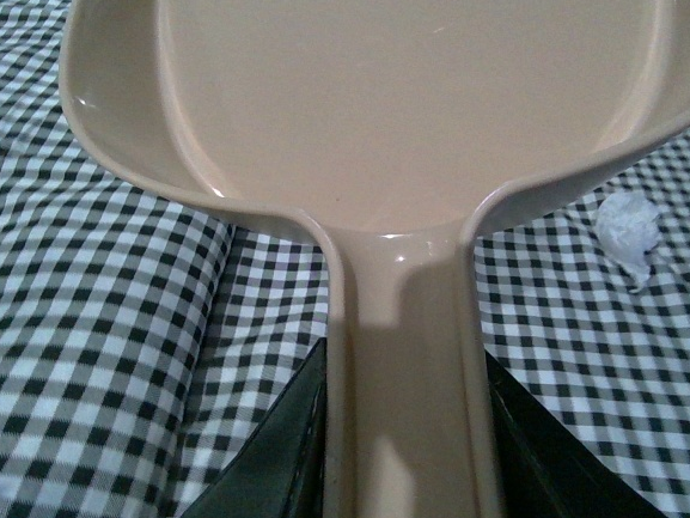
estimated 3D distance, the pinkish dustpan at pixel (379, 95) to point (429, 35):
30 millimetres
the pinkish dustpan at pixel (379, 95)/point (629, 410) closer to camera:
the pinkish dustpan at pixel (379, 95)
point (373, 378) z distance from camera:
88 millimetres
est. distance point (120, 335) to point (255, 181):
175 millimetres
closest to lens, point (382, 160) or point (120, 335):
point (382, 160)
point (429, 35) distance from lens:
175 millimetres
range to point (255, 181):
173 millimetres
